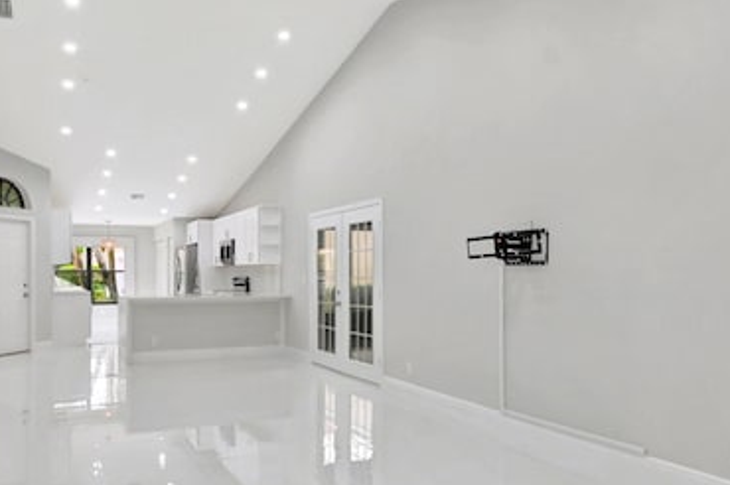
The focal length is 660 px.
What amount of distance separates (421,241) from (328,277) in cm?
212

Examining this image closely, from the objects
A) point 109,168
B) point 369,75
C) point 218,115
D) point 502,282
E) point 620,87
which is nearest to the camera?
point 620,87

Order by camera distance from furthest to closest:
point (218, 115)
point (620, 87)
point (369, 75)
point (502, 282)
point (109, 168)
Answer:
point (109, 168) > point (218, 115) > point (369, 75) > point (502, 282) > point (620, 87)

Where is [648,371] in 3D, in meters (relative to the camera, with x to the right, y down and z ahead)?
(1.71, 0.79, 4.20)

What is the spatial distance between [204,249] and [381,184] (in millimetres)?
6152

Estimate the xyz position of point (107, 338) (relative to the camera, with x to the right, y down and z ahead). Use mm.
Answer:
(-4735, 1758, 11570)

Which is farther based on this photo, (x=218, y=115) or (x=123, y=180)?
(x=123, y=180)

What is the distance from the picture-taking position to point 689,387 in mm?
3975

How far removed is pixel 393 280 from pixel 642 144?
302cm

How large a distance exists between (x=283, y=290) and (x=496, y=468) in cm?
581

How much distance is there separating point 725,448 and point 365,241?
13.9ft

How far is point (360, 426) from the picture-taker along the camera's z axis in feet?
16.7

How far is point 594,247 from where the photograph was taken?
15.1ft

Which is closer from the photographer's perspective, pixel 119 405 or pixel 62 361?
pixel 119 405

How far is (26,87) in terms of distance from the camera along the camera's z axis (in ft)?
24.2

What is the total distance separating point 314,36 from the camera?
23.1 feet

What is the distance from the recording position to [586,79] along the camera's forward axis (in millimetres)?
4705

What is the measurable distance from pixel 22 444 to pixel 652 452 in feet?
13.3

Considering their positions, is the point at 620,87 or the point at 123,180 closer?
the point at 620,87

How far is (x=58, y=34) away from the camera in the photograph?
6.33 meters

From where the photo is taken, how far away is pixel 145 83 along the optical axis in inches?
297

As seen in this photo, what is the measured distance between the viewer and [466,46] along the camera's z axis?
19.1ft

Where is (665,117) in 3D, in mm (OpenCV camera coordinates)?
(1774, -743, 4172)
